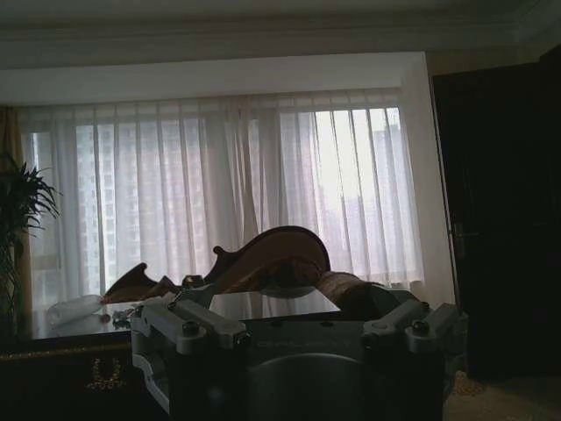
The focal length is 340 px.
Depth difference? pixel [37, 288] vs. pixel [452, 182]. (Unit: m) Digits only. 0.74
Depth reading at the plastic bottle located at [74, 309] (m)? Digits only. 1.00
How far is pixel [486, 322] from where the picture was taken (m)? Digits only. 2.14
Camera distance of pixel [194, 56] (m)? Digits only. 2.26
